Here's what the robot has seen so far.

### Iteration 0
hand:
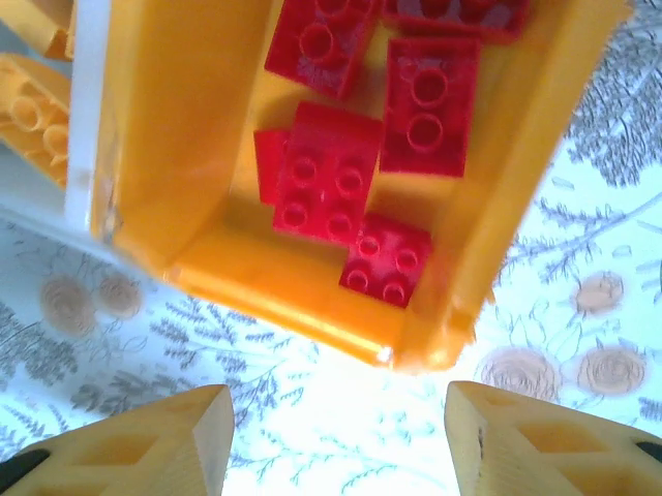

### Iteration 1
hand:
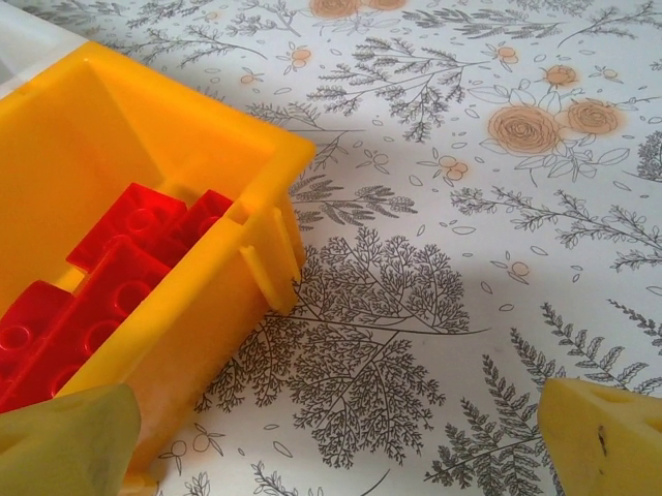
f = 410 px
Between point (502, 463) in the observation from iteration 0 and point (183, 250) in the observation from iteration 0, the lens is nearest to point (502, 463) in the observation from iteration 0.
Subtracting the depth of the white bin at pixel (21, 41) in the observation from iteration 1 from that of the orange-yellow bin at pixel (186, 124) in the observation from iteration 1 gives -3.8 centimeters.
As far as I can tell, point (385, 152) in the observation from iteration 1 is 23.1 centimeters from the camera.
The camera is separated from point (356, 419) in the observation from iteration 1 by 16.1 centimeters.
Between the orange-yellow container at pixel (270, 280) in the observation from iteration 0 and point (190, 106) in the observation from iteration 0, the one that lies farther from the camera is the orange-yellow container at pixel (270, 280) in the observation from iteration 0.
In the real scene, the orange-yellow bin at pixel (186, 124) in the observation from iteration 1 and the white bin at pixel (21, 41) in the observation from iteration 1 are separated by 11.4 centimeters, point to point.
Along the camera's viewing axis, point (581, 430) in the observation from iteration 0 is 6.8 centimeters out.
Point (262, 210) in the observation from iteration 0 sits 19.7 centimeters from the camera.
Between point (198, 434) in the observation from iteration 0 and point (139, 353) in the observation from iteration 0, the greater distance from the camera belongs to point (139, 353) in the observation from iteration 0.
